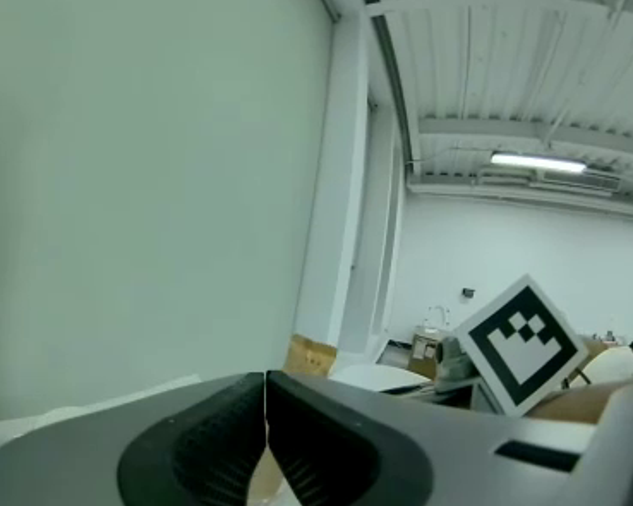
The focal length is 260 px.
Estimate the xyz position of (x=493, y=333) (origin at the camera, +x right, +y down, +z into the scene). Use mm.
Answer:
(103, 45, 137)

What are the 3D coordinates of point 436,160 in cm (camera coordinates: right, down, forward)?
(156.8, -117.7, 319.5)

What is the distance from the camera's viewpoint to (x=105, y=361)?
1.129 ft

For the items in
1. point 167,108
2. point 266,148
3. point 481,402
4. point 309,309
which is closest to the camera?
point 481,402

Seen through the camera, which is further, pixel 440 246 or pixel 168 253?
pixel 440 246

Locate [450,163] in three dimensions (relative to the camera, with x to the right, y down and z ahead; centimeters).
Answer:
(178.1, -115.5, 323.7)

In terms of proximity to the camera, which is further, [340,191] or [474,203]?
[474,203]

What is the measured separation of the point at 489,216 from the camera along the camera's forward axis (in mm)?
3293

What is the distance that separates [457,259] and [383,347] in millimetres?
1511

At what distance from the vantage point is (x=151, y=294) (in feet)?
1.432

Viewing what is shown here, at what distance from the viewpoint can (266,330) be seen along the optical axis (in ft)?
2.862

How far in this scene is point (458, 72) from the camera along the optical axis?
70.84 inches

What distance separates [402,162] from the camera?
273.8 centimetres

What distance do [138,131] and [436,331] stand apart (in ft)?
9.354

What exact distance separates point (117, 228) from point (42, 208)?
0.430 feet

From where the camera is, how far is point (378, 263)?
6.144ft

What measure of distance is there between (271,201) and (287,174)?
0.453 feet

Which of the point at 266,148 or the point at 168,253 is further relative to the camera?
the point at 266,148

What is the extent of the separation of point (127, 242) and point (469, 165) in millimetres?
3841

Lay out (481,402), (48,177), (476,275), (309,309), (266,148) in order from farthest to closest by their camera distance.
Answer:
(476,275) > (309,309) > (266,148) > (48,177) > (481,402)

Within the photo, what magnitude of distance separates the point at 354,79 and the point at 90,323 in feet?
4.497

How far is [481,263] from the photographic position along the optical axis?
3278mm

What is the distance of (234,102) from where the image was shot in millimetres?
594
